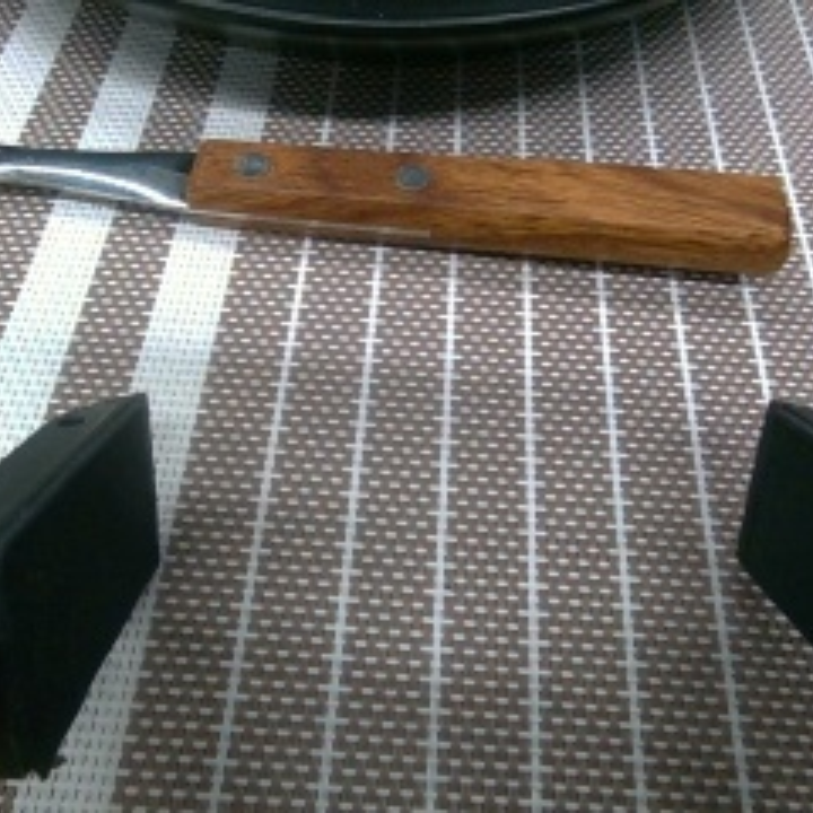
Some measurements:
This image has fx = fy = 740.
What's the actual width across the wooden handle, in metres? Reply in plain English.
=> It's about 0.015 m across.
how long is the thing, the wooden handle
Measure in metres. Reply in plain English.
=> I'd put the wooden handle at 0.096 m.
